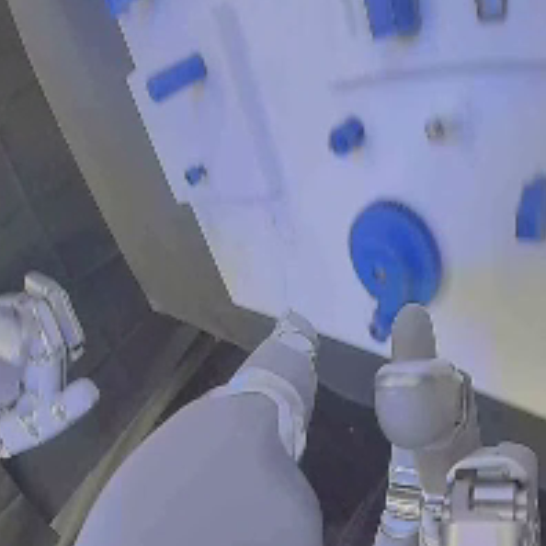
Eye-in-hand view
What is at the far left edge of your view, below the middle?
A pale robotic hand
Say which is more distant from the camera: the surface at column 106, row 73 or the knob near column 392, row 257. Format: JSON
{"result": "surface at column 106, row 73"}
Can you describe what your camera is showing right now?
Pale robotic fingers are in front of a white board or tabletop holding several blue parts, including a round disc, with another robotic hand at the left above a dark tiled floor.
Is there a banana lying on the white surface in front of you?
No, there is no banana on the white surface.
